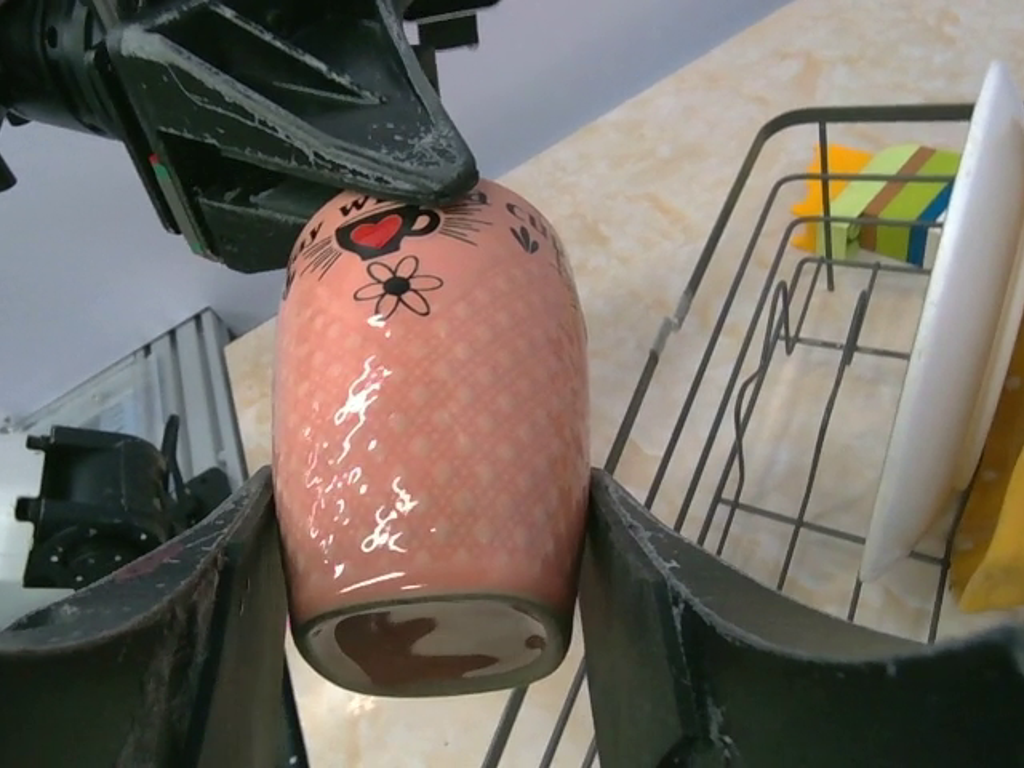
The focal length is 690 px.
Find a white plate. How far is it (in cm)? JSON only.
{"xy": [991, 192], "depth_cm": 19.3}
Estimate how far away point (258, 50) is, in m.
0.154
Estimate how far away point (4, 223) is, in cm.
56.2
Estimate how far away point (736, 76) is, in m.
0.585
